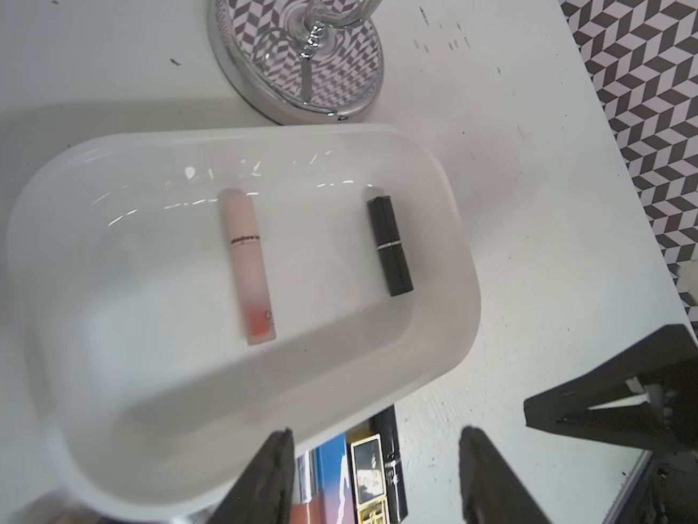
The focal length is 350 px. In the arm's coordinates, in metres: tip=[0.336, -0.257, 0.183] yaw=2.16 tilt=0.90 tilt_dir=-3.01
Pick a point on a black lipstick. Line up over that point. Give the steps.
Black lipstick: pixel (390, 246)
Going straight down, the gripper lands at: (239, 391)
Offset right in the image ≈ 0.112 m
Offset up in the image ≈ 0.102 m
Image right, in the arm's axes = (cos(yaw), sin(yaw)) = (cos(2.16), sin(2.16)) = (-0.556, 0.831)
Image up, in the arm's axes = (-sin(yaw), cos(yaw)) = (-0.831, -0.556)
Move = offset right × image right + offset up × image up = 0.112 × (-0.556, 0.831) + 0.102 × (-0.831, -0.556) = (-0.147, 0.036) m
Goal = tip + move = (0.336, -0.257) + (-0.147, 0.036) = (0.189, -0.221) m
Distance to move = √((-0.147)² + 0.036²) = 0.151 m
Lined up to begin with (within 0.02 m)? 0.151 ≥ 0.02, so no
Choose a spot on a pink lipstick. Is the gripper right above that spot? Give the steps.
Pink lipstick: pixel (246, 269)
Going straight down, the gripper lands at: (239, 391)
Offset right in the image ≈ -0.004 m
Offset up in the image ≈ 0.073 m
Image right, in the arm's axes = (cos(yaw), sin(yaw)) = (cos(2.16), sin(2.16)) = (-0.556, 0.831)
Image up, in the arm's axes = (-sin(yaw), cos(yaw)) = (-0.831, -0.556)
Move = offset right × image right + offset up × image up = -0.004 × (-0.556, 0.831) + 0.073 × (-0.831, -0.556) = (-0.058, -0.044) m
Goal = tip + move = (0.336, -0.257) + (-0.058, -0.044) = (0.278, -0.301) m
Distance to move = √((-0.058)² + (-0.044)²) = 0.073 m
Lined up (within 0.02 m)? 0.073 ≥ 0.02, so no
